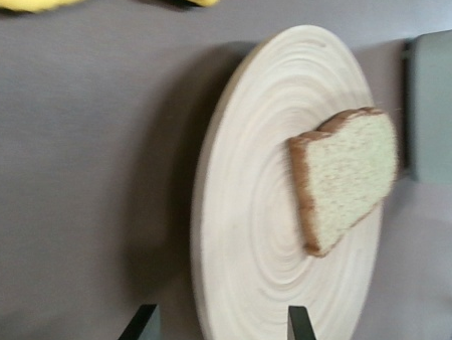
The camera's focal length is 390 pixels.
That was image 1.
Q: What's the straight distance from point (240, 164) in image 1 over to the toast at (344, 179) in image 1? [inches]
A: 5.4 inches.
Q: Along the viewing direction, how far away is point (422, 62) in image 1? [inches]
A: 23.4 inches.
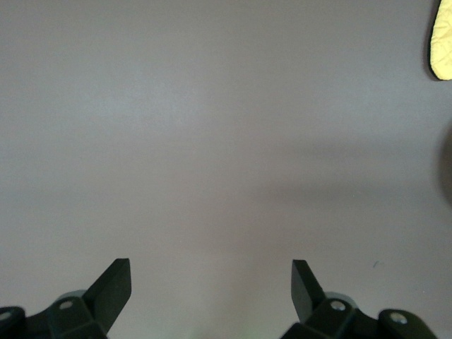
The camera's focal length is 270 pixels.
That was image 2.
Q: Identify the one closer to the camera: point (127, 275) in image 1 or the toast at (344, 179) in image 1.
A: Point (127, 275) in image 1.
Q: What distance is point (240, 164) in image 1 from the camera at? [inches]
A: 10.5 inches.
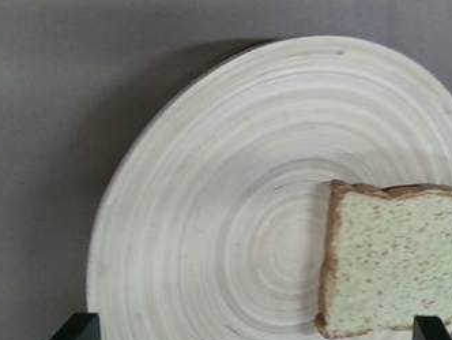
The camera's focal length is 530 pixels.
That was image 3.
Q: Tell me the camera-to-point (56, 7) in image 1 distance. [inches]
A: 7.5 inches.
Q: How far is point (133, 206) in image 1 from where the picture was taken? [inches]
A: 8.9 inches.
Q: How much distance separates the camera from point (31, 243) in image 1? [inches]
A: 7.2 inches.
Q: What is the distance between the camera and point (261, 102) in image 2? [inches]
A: 22.9 inches.
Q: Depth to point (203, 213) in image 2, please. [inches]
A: 24.9 inches.
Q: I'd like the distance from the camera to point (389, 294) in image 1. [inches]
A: 24.6 inches.
